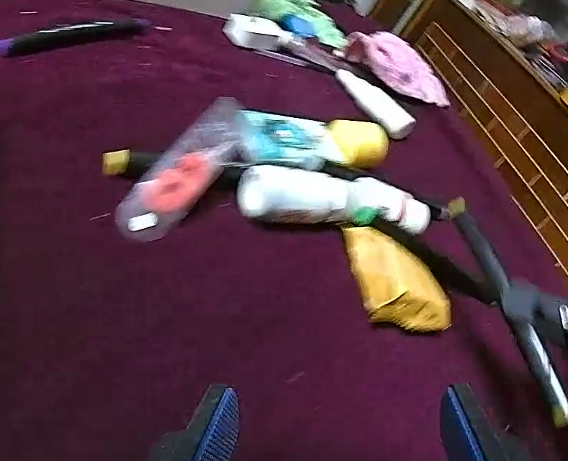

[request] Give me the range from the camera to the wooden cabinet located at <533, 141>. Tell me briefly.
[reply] Depth: 928 millimeters.
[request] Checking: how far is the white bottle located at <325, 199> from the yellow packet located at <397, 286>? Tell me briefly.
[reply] About 72 millimeters.
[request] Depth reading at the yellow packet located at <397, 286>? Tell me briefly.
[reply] Somewhere near 251 millimeters.
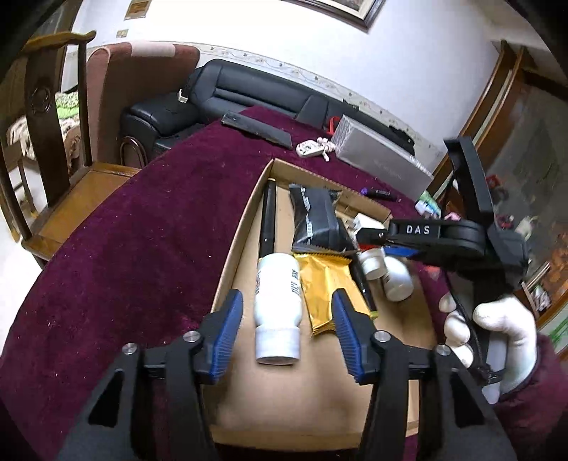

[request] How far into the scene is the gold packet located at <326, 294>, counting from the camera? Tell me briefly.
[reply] The gold packet located at <326, 294> sits about 156 millimeters away.
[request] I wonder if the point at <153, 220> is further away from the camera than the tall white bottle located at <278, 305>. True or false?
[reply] true
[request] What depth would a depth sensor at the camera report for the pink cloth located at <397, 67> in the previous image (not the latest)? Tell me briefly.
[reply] Around 512 millimeters.
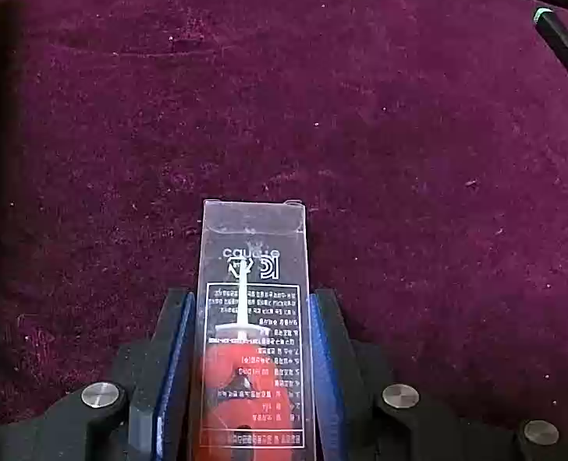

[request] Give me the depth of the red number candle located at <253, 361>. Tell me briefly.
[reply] 103 millimeters.
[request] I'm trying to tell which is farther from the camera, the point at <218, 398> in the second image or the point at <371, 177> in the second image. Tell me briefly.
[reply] Probably the point at <371, 177> in the second image.
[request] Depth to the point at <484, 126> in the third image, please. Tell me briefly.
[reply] Close to 181 millimeters.
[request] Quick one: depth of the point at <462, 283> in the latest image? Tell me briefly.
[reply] About 142 millimeters from the camera.
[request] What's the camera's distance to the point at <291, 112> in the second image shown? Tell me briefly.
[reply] 1274 millimeters.
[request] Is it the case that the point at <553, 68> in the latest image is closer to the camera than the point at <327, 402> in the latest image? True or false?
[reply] false
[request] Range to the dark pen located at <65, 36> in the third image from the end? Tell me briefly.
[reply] Looks like 313 millimeters.
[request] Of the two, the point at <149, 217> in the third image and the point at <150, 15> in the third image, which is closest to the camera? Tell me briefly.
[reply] That would be the point at <149, 217> in the third image.
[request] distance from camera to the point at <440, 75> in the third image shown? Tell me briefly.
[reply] It's roughly 196 millimeters from the lens.
